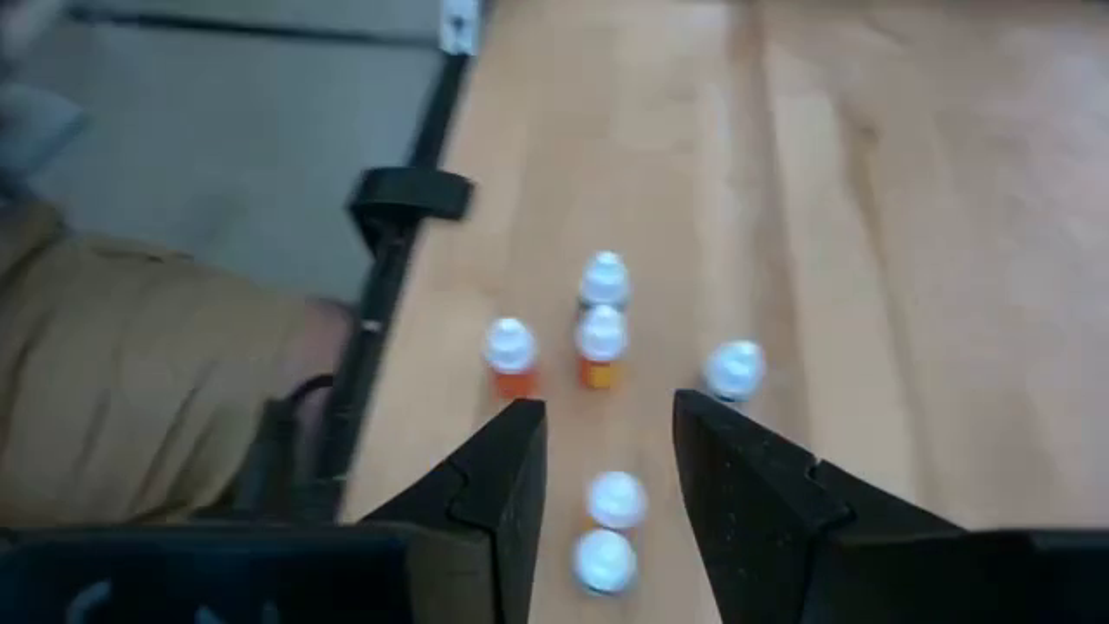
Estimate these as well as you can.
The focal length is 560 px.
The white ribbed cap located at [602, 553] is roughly 2 centimeters across.
